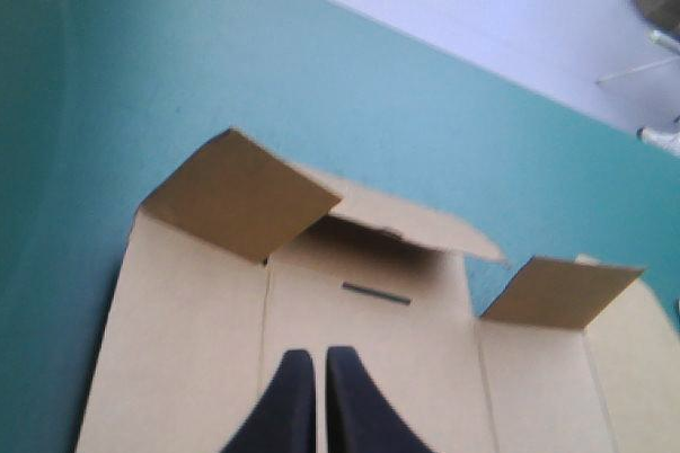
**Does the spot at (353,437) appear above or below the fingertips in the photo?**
Below

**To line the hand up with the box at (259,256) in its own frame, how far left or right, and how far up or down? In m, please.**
Left 0.04m / down 0.07m

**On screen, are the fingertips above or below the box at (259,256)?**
Below

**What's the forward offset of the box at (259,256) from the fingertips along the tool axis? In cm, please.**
About 25cm

